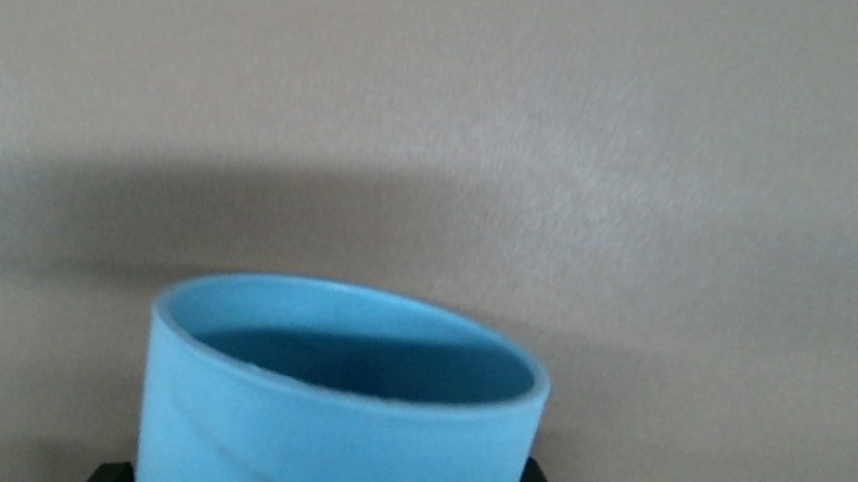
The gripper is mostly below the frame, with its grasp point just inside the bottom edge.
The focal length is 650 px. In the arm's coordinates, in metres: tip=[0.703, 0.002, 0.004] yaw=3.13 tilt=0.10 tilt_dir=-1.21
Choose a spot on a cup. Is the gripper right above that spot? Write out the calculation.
Cup: at (334, 464)
Spot straight below the gripper: (320, 474)
Error right in the image ≈ 0.009 m
Error up in the image ≈ 0.027 m
Image right, in the arm's axes = (cos(yaw), sin(yaw)) = (cos(3.13), sin(3.13)) = (-1.000, 0.012)
Image up, in the arm's axes = (-sin(yaw), cos(yaw)) = (-0.012, -1.000)
Move = error right × image right + error up × image up = 0.009 × (-1.000, 0.012) + 0.027 × (-0.012, -1.000) = (-0.009, -0.027) m
Goal = tip + move = (0.703, 0.002) + (-0.009, -0.027) = (0.694, -0.025) m
Distance to move = √((-0.009)² + (-0.027)²) = 0.028 m
Lined up (within 0.02 m)? 0.028 ≥ 0.02, so no
